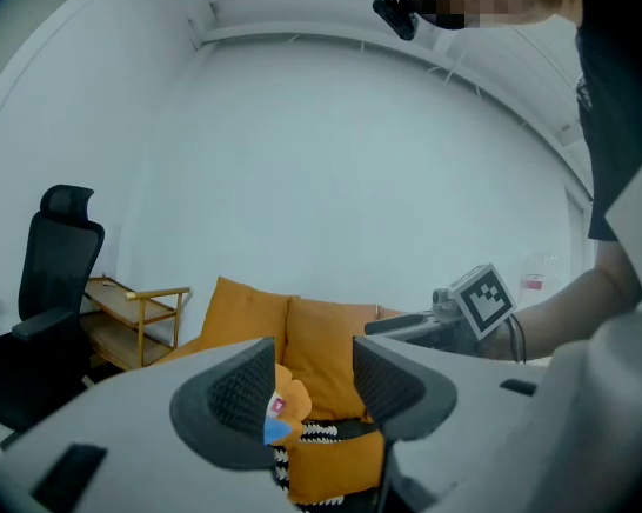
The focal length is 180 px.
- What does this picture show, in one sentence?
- A wide-angle view past two dark gripper jaws shows a white-walled room with orange cushions, a black office chair and part of a person at the right.
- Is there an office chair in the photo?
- Yes, a black one on the left.
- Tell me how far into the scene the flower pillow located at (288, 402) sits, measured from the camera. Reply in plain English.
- Close to 506 mm.
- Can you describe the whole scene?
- The camera looks out over a pair of dark, textured gripper jaws toward orange cushions against a plain white wall. A black mesh office chair and a wooden cart or shelf stand on the left. On the right, a person in a dark shirt reaches an arm toward a device with a black-and-white square marker on it.
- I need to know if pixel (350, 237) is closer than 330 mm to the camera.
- No
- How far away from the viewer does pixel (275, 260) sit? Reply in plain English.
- 808 mm.
